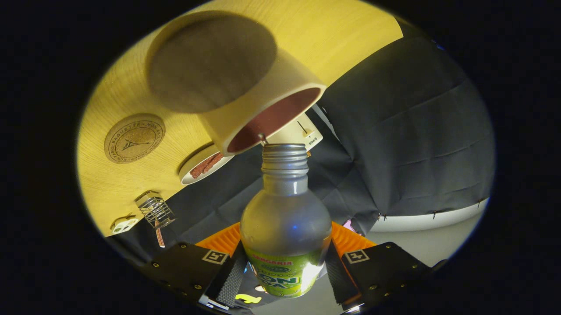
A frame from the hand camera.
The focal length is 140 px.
Would you say the point at <359, 245> lies more than 8 inches from where the camera is?
Answer: No
Does the camera see the point at <291, 238> from a shorter distance than the point at <260, 185>?
Answer: Yes
Of the point at <186, 214> and the point at <358, 241>, which sits deeper in the scene?
Answer: The point at <186, 214>
If I drew a straight line from the point at <260, 185> to the bottle @ <285, 218>, how long would it be? Round it.
Answer: 25 inches
i need the depth for the bottle @ <285, 218>
Round it.
Answer: 3 inches
how far away is the point at <283, 241> from the camera in this shot
Round it.
Answer: 3 inches
From this vantage point, how far off is the point at <330, 260>? Round it.
Answer: 3 inches
